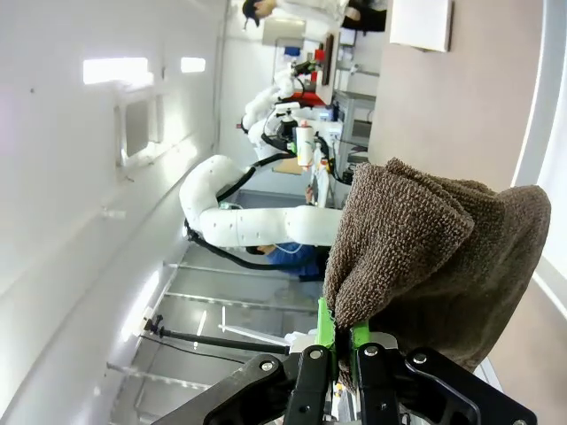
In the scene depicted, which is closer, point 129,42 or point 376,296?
point 376,296

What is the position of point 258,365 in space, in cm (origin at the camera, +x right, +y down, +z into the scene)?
(-0.7, 4.7, 9.9)

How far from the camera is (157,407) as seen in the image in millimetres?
2637

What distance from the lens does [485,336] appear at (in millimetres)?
130

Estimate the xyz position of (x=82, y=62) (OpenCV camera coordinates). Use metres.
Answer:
(-1.367, -1.118, 1.774)

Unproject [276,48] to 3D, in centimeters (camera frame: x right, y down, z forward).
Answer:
(-3.0, -321.2, 538.7)

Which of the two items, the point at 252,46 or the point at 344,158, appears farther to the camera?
the point at 252,46

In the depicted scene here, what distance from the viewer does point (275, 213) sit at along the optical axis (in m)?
0.916

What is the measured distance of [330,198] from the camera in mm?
2506

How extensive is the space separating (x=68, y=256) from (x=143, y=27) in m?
2.170

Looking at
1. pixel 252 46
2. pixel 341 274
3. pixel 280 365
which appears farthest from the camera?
pixel 252 46

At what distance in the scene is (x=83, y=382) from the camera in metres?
2.028

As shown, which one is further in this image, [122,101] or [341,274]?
[122,101]

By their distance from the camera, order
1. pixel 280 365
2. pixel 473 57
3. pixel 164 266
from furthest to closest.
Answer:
pixel 164 266, pixel 473 57, pixel 280 365

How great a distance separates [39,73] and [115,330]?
2.269 metres

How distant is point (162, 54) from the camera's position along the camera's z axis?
3.045 meters

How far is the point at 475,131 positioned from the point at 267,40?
5928 mm

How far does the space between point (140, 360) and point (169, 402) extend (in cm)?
60.6

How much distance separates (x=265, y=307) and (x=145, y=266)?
1509 mm

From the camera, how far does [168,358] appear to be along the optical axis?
3207mm

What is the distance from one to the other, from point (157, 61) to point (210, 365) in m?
3.326

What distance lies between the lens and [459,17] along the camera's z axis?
16.20 inches

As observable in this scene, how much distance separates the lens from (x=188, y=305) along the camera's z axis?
11.974 ft
